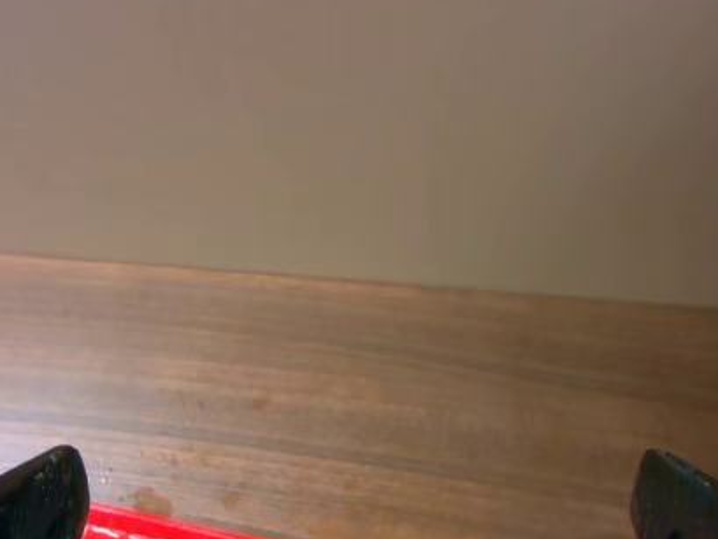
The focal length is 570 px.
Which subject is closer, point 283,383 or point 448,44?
point 448,44

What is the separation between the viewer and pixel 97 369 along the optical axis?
608 millimetres

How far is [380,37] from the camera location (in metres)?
0.493

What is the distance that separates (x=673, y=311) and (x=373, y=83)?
0.429 metres

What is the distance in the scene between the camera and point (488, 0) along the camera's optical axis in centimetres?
46.1

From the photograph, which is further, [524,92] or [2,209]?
[2,209]

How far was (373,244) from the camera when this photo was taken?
2.148 ft

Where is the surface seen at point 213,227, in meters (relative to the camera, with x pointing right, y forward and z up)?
(-0.171, 0.668, 0.050)

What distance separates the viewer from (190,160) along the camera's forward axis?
607 millimetres

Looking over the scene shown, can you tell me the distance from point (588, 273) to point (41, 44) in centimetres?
61.3

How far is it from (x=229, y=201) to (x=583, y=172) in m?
0.375

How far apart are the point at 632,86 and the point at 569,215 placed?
0.470 feet

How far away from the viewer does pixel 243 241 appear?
2.223 ft

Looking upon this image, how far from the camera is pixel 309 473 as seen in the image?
20.38 inches

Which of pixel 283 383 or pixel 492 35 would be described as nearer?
pixel 492 35

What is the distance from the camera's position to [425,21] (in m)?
0.478

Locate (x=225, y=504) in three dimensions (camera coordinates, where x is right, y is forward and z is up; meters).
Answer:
(-0.117, 0.498, -0.206)
